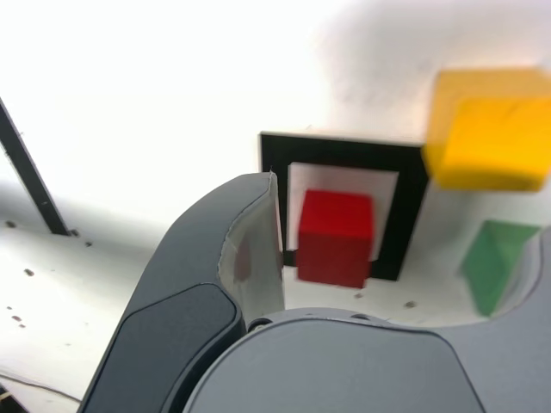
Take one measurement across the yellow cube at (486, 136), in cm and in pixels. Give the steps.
True size ≈ 5.2 cm
Endpoints: (486, 70), (486, 189)
Size in the image = 189 - 70 = 119 px
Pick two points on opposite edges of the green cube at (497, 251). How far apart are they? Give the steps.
True size ≈ 4.8 cm
Endpoints: (473, 296), (512, 224)
Size in the image = √((512 - 473)² + (296 - 224)²) = 82 px
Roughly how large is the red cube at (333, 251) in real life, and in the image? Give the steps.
True size ≈ 5.3 cm
Endpoints: (330, 283), (341, 193)
Size in the image = √((341 - 330)² + (283 - 193)²) = 91 px
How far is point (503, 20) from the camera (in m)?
0.137
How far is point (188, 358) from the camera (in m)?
0.063
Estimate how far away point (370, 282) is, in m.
0.243
